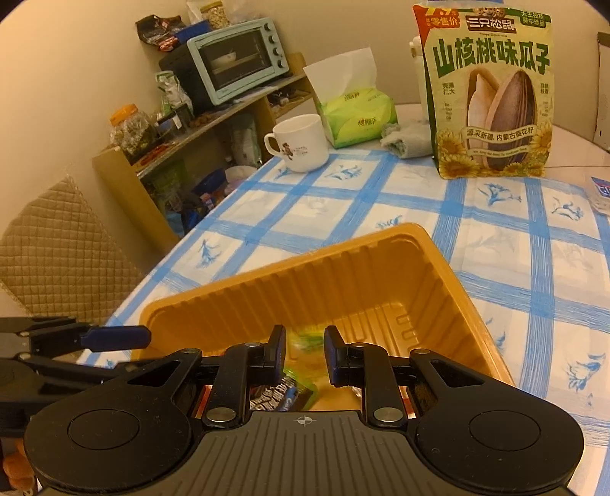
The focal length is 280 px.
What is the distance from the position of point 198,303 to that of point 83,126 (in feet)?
3.44

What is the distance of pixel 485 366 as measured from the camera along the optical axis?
13.4 cm

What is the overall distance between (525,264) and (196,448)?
313 millimetres

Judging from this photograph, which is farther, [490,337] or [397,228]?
[397,228]

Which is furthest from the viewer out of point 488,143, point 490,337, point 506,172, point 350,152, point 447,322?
point 350,152

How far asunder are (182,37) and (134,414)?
1.17 m

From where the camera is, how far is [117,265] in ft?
2.76

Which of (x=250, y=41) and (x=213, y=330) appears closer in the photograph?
(x=213, y=330)

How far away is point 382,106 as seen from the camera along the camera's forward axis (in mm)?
452

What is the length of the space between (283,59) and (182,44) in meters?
0.47

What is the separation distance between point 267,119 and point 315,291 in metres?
0.99

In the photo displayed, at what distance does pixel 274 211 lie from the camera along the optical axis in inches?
16.36

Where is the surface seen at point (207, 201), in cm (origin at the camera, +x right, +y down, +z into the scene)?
(-36.1, -23.2, 99.7)

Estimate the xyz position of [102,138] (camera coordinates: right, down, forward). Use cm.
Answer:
(-78.0, -48.5, 81.7)

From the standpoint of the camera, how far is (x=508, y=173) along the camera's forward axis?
324 mm

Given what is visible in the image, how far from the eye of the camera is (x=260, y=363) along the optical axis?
91 mm

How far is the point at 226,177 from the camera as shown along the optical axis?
1.07 m

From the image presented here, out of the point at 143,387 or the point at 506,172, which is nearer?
the point at 143,387

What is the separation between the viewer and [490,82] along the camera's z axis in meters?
0.24

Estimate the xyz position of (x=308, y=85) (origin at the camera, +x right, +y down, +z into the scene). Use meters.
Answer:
(0.018, -0.807, 1.109)

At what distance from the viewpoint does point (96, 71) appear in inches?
27.10

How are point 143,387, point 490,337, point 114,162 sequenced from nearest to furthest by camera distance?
point 143,387 < point 490,337 < point 114,162

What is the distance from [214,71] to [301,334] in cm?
102.5
